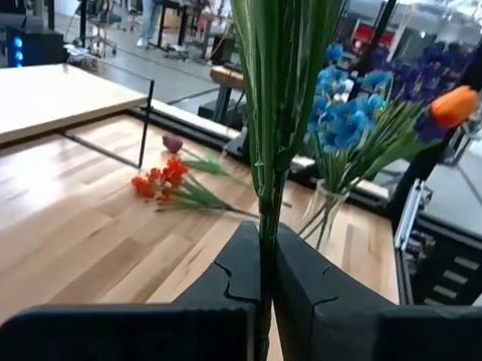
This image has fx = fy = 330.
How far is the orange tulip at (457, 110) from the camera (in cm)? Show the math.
Actual span ≈ 3.6 cm
Opposite edges: (448, 92), (463, 121)
Span in the image = sqrt((463 - 448)^2 + (121 - 92)^2) = 33 px
Distance from the camera = focal length * actual span / span in the image = 330 * 3.6 / 33 = 36.0 cm
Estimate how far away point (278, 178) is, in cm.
9.5
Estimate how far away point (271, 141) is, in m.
0.09
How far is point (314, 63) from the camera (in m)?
0.09
